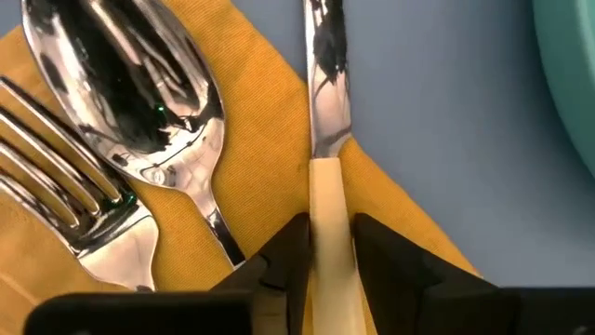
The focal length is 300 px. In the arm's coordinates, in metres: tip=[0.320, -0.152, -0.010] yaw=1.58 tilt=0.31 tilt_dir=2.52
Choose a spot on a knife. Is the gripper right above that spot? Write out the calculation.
Knife: at (327, 130)
Where the gripper would land: (327, 223)
Error right in the picture ≈ -0.004 m
Error up in the picture ≈ 0.033 m
Picture right, in the arm's axes = (cos(yaw), sin(yaw)) = (cos(1.58), sin(1.58)) = (-0.009, 1.000)
Picture up, in the arm's axes = (-sin(yaw), cos(yaw)) = (-1.000, -0.009)
Move = error right · picture right + error up · picture up = -0.004 · (-0.009, 1.000) + 0.033 · (-1.000, -0.009) = (-0.033, -0.004) m
Target = tip + move = (0.320, -0.152) + (-0.033, -0.004) = (0.287, -0.156) m
Length of the move = √((-0.033)² + (-0.004)²) = 0.033 m
Lined up (within 0.02 m)? 0.033 ≥ 0.02, so no
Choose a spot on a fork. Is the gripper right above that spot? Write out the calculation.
Fork: at (69, 201)
Where the gripper would land: (327, 223)
Error right in the picture ≈ -0.079 m
Error up in the picture ≈ 0.013 m
Picture right, in the arm's axes = (cos(yaw), sin(yaw)) = (cos(1.58), sin(1.58)) = (-0.009, 1.000)
Picture up, in the arm's axes = (-sin(yaw), cos(yaw)) = (-1.000, -0.009)
Move = error right · picture right + error up · picture up = -0.079 · (-0.009, 1.000) + 0.013 · (-1.000, -0.009) = (-0.012, -0.079) m
Target = tip + move = (0.320, -0.152) + (-0.012, -0.079) = (0.308, -0.231) m
Length of the move = √((-0.012)² + (-0.079)²) = 0.080 m
Lined up (within 0.02 m)? 0.080 ≥ 0.02, so no
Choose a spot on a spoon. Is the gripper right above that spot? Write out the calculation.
Spoon: at (139, 84)
Where the gripper would land: (327, 223)
Error right in the picture ≈ -0.057 m
Error up in the picture ≈ 0.046 m
Picture right, in the arm's axes = (cos(yaw), sin(yaw)) = (cos(1.58), sin(1.58)) = (-0.009, 1.000)
Picture up, in the arm's axes = (-sin(yaw), cos(yaw)) = (-1.000, -0.009)
Move = error right · picture right + error up · picture up = -0.057 · (-0.009, 1.000) + 0.046 · (-1.000, -0.009) = (-0.045, -0.057) m
Target = tip + move = (0.320, -0.152) + (-0.045, -0.057) = (0.275, -0.209) m
Length of the move = √((-0.045)² + (-0.057)²) = 0.073 m
Lined up (within 0.02 m)? 0.073 ≥ 0.02, so no
